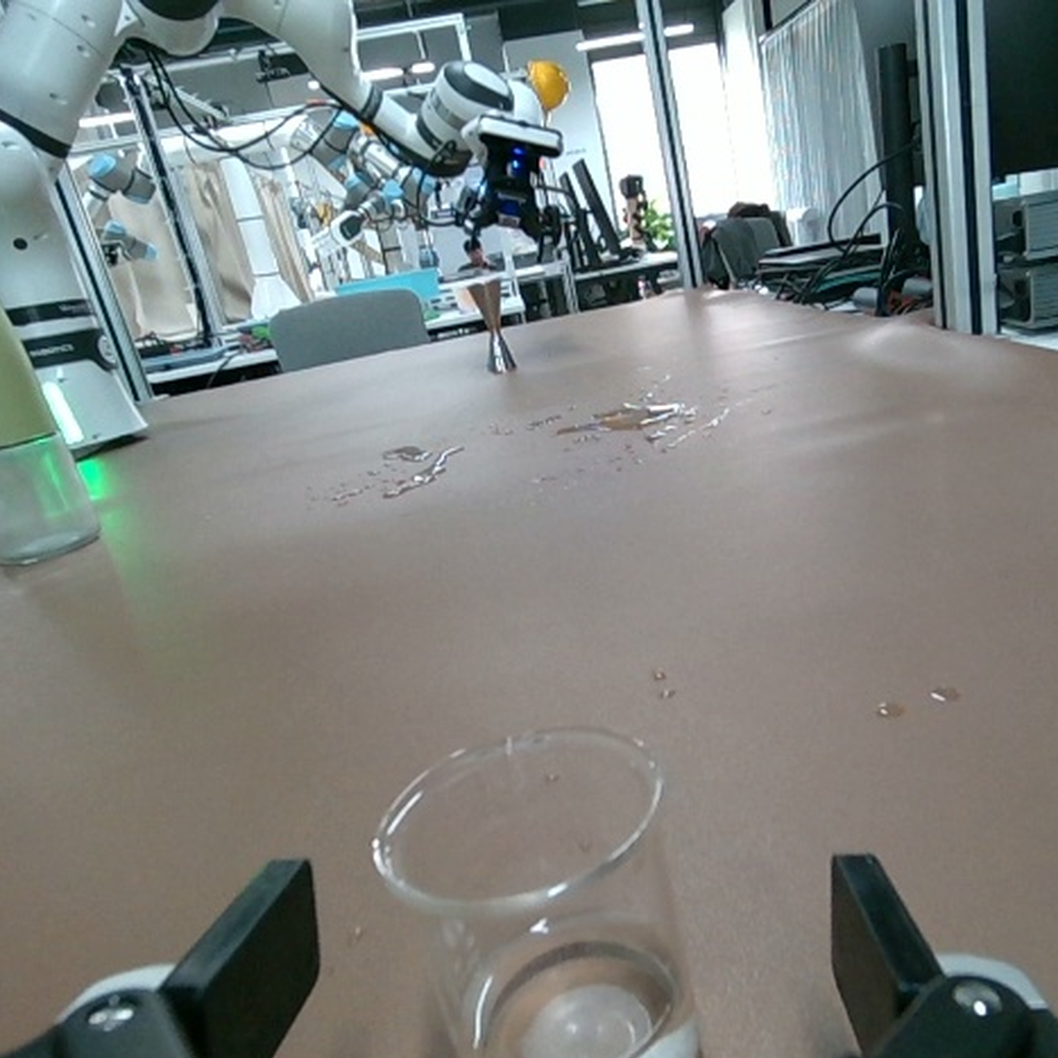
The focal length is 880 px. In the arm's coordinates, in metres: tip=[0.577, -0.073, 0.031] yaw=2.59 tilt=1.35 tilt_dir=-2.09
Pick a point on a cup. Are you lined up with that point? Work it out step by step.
Cup: at (522, 843)
Where the gripper would land if lowered straight down: (611, 1013)
Error right in the image ≈ -0.025 m
Error up in the image ≈ 0.060 m
Image right, in the arm's axes = (cos(yaw), sin(yaw)) = (cos(2.59), sin(2.59)) = (-0.852, 0.524)
Image up, in the arm's axes = (-sin(yaw), cos(yaw)) = (-0.524, -0.852)
Move = error right · image right + error up · image up = -0.025 · (-0.852, 0.524) + 0.060 · (-0.524, -0.852) = (-0.010, -0.064) m
Goal = tip + move = (0.577, -0.073) + (-0.010, -0.064) = (0.567, -0.137) m
Length of the move = √((-0.010)² + (-0.064)²) = 0.065 m
Lined up (within 0.02 m)? 0.065 ≥ 0.02, so no
